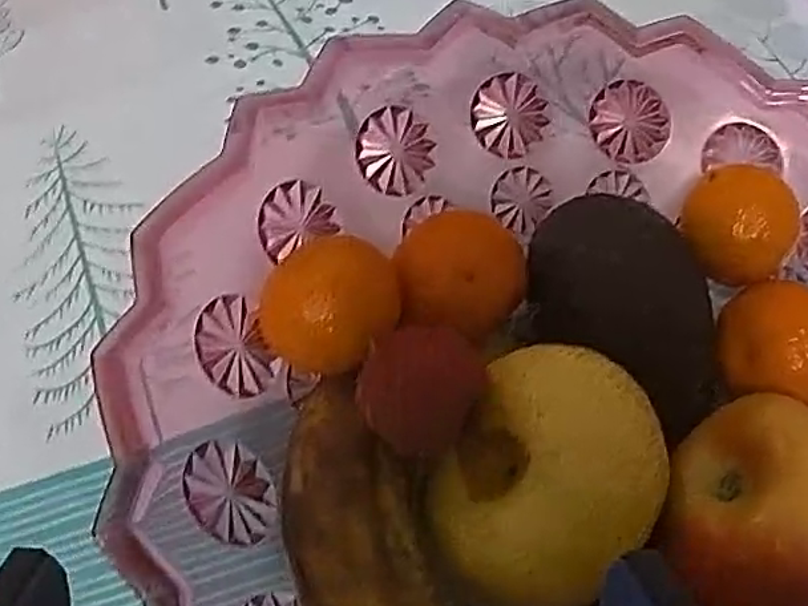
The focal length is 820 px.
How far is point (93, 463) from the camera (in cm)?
26.2
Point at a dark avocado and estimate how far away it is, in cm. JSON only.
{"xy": [623, 286], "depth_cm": 22.3}
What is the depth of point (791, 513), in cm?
18.0
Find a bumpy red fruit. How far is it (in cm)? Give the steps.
Pixel: (420, 386)
Edges: (389, 444), (448, 327)
Size in pixels = √((448 - 389)² + (444 - 327)²) = 131 px
True size ≈ 3.2 cm
Distance from the camera = focal length · true size / size in pixels = 820 · 3.2 / 131 = 20.0 cm
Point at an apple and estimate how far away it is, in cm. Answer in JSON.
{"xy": [763, 499], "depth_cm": 18.4}
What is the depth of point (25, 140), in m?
0.324
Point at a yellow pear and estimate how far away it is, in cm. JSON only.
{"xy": [550, 485], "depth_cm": 18.7}
